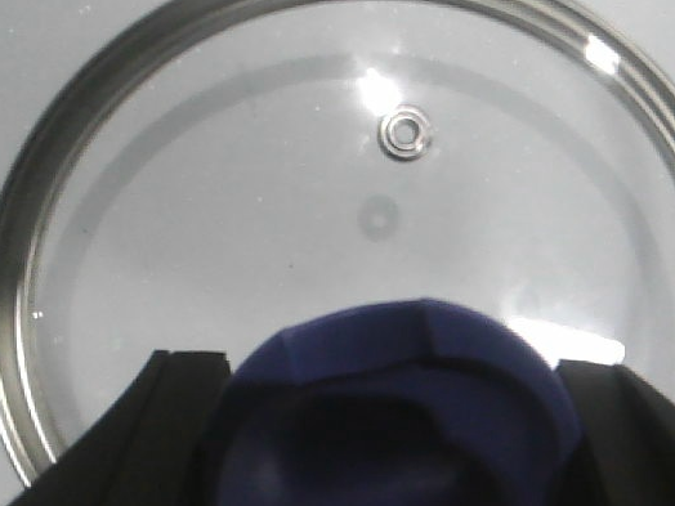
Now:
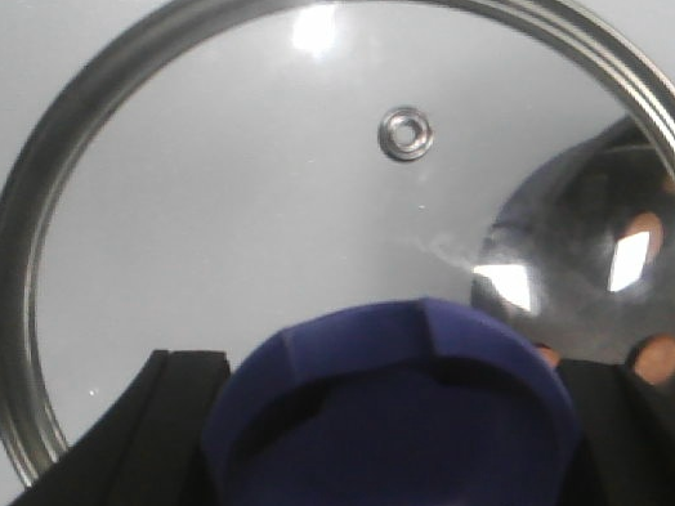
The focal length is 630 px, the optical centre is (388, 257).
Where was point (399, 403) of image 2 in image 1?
moved
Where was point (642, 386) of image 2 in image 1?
on the gripper
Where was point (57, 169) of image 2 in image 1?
moved
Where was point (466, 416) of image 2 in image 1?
moved
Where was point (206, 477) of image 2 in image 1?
on the gripper
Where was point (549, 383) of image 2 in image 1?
on the gripper
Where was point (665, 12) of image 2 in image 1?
out of view
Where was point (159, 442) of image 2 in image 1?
on the gripper
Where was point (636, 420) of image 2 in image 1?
on the gripper
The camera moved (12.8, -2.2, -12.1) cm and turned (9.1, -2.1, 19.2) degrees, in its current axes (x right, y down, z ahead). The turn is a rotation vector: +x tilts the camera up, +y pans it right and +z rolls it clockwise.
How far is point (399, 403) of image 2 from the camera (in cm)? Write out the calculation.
Match in image 1: it moved, so can't triangulate
Depth ≈ 8.6 cm
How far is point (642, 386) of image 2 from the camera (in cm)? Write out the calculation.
Match in image 1: it moves with the camera, so can't triangulate
Depth ≈ 9.8 cm
